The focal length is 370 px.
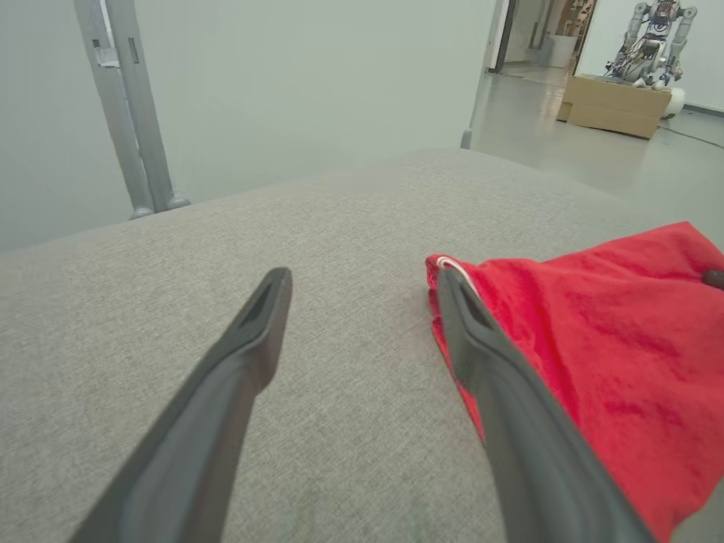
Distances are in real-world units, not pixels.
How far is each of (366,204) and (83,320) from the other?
272 millimetres

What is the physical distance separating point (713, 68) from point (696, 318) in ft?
12.616

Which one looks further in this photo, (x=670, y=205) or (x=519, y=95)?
(x=519, y=95)

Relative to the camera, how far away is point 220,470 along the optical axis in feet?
0.210

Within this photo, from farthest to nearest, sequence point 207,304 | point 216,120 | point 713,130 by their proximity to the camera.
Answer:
point 713,130, point 216,120, point 207,304

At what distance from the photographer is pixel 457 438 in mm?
193

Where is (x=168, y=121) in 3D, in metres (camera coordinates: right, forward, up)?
(-0.331, 0.606, 0.257)

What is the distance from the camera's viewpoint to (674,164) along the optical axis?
6.362 feet

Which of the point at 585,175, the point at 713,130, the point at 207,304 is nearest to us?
the point at 207,304

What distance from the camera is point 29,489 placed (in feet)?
0.492

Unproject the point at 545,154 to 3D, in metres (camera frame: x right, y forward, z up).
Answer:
(0.968, 1.933, 0.617)

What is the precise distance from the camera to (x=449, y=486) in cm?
17.5

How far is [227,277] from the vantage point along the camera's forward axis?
10.83 inches

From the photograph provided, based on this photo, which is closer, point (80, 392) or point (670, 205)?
point (80, 392)

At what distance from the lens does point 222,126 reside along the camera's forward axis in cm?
67.4

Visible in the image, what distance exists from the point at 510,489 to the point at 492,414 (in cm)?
1.3

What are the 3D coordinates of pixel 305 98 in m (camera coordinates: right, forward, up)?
(-0.121, 0.761, 0.367)

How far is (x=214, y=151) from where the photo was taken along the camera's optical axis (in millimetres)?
688

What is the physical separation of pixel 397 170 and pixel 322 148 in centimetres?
41.1

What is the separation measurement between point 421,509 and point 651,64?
3283mm

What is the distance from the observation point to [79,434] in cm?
17.1

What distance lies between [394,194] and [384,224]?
0.263ft
